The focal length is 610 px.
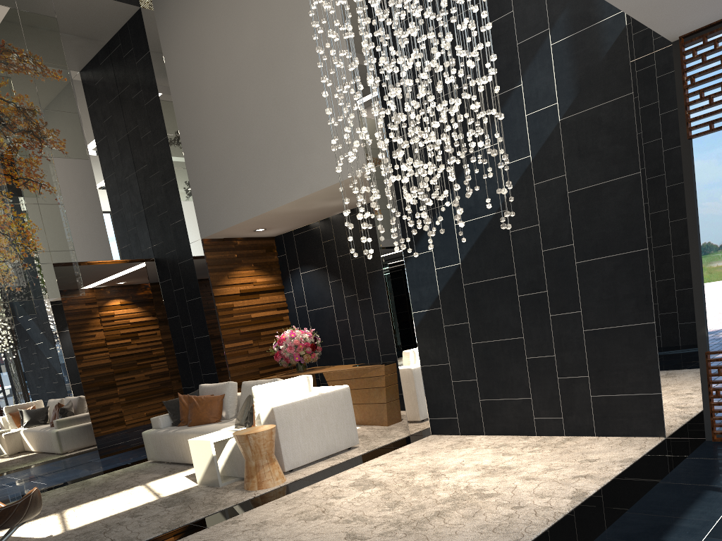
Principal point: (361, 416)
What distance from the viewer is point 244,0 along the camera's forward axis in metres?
6.86

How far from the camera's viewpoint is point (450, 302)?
5.90 meters

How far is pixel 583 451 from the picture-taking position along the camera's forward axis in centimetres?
479

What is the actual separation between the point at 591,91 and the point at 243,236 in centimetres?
547

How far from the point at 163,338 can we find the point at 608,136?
23.9 feet

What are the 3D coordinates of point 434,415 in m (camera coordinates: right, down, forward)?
(0.77, -0.01, 6.35)

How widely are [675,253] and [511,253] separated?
1340 millimetres

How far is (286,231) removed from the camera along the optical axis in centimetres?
906

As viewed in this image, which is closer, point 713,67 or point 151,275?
point 713,67

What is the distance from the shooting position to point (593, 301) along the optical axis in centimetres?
496

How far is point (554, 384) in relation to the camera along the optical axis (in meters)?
5.35

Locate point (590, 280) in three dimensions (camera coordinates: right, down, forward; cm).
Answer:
(186, -110, 493)

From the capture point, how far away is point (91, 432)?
8696mm

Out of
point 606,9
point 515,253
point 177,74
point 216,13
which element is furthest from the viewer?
point 177,74

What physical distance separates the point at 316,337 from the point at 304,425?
2966 mm

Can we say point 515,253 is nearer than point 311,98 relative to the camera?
Yes

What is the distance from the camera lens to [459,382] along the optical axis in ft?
19.8

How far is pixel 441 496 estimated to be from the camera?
4297 mm

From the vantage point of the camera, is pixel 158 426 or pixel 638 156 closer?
pixel 638 156

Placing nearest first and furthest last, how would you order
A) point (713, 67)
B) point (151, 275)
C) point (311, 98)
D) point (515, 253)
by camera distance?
point (713, 67) → point (515, 253) → point (311, 98) → point (151, 275)

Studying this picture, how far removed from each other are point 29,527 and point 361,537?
3412 mm

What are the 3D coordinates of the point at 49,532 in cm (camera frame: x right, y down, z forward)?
(-265, 98, 517)

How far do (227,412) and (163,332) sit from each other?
3206 mm
